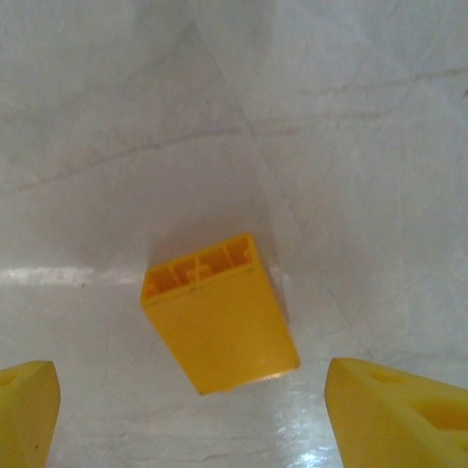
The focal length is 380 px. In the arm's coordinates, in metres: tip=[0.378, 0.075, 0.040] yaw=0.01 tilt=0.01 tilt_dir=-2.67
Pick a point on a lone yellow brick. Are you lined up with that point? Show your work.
Lone yellow brick: pixel (218, 316)
Spot straight below the gripper: (190, 347)
Gap right in the image ≈ 0.007 m
Gap up in the image ≈ 0.011 m
Image right, in the arm's axes = (cos(yaw), sin(yaw)) = (cos(0.01), sin(0.01)) = (1.000, 0.010)
Image up, in the arm's axes = (-sin(yaw), cos(yaw)) = (-0.010, 1.000)
Move = gap right × image right + gap up × image up = 0.007 × (1.000, 0.010) + 0.011 × (-0.010, 1.000) = (0.007, 0.011) m
New position = tip + move = (0.378, 0.075) + (0.007, 0.011) = (0.385, 0.086) m
Length of the move = √(0.007² + 0.011²) = 0.013 m
Lined up (within 0.02 m)? 0.013 < 0.02, so yes
